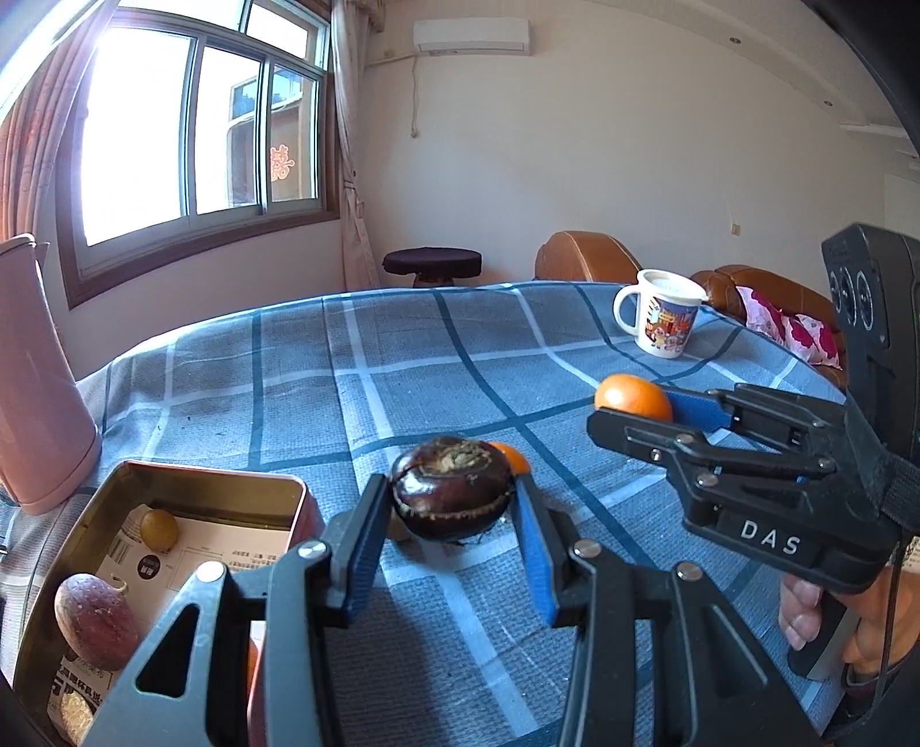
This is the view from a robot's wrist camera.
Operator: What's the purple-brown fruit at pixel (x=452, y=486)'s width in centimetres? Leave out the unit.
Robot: 4.0
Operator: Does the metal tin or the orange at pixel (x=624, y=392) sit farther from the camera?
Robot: metal tin
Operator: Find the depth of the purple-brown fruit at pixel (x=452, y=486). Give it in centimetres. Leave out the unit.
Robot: 10.4
